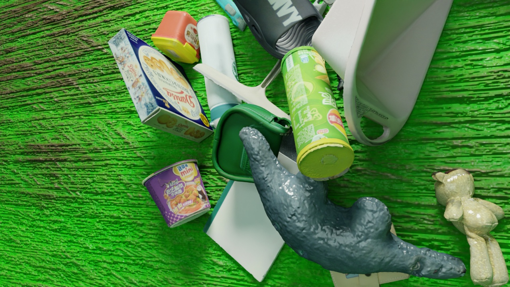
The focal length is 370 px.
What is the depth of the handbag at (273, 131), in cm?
59.9
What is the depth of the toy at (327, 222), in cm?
52.4
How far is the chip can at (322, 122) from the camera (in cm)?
52.5
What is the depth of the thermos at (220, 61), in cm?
70.1
